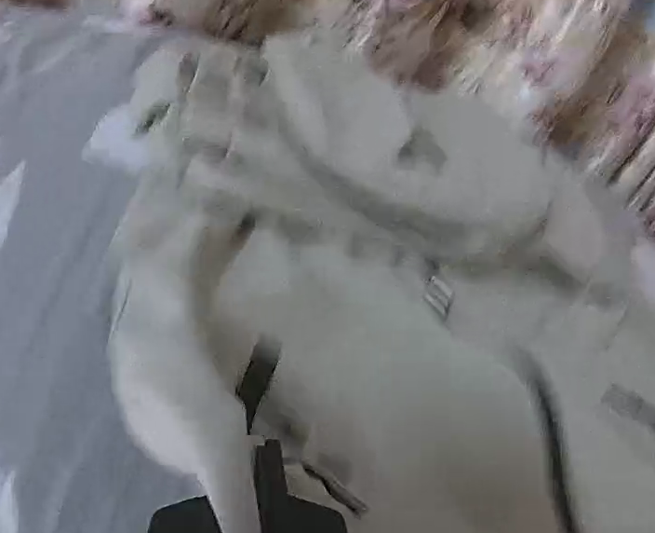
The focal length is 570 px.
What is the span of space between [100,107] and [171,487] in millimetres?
286

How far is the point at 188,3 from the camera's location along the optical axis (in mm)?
536

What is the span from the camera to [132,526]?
181 millimetres

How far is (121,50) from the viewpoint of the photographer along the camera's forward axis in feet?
1.519

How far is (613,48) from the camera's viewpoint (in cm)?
78.1

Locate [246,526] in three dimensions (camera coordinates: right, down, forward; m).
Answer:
(-0.013, 0.044, 0.089)

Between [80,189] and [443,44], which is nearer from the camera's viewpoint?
[80,189]

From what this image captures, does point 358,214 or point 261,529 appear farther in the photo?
point 358,214

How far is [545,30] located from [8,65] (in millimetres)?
634

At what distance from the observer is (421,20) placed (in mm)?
645

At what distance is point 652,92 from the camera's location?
0.729 meters

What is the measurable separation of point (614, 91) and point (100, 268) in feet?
2.666

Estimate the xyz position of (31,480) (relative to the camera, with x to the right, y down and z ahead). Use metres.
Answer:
(-0.105, 0.076, 0.175)

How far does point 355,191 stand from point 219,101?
0.108 metres

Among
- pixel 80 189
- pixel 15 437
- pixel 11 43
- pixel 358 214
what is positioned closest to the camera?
pixel 15 437

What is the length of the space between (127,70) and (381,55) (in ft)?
1.100

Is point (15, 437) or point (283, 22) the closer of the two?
point (15, 437)

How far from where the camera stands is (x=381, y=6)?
622 millimetres

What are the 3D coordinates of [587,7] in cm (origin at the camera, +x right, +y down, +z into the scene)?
(34.7, -33.7, 64.1)

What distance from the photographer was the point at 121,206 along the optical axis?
0.307m

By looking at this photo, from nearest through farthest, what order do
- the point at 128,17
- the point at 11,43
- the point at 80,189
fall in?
the point at 80,189 → the point at 11,43 → the point at 128,17

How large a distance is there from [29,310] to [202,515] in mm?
177

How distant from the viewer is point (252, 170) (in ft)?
1.107
